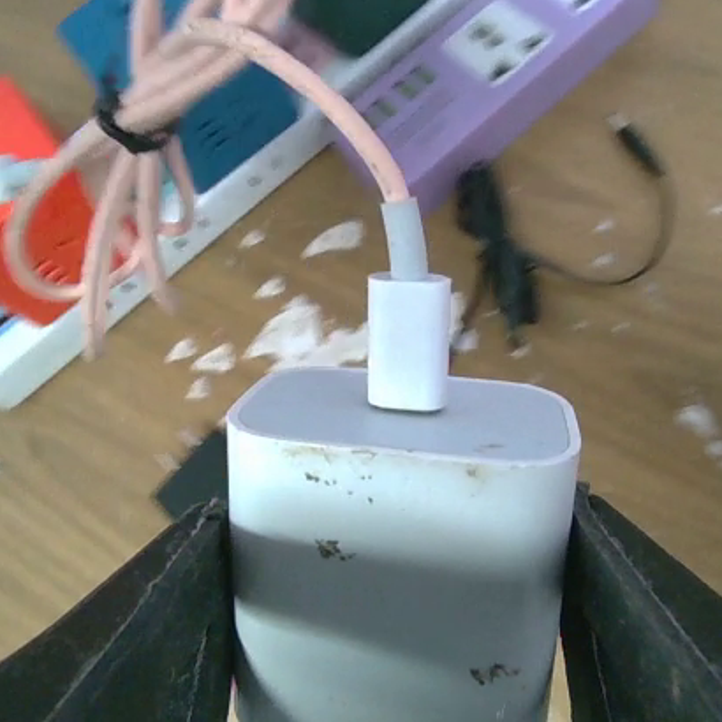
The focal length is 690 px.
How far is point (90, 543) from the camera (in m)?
0.28
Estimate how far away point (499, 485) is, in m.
0.08
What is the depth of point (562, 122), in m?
0.30
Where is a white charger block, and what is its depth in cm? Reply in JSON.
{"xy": [400, 537], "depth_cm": 8.1}
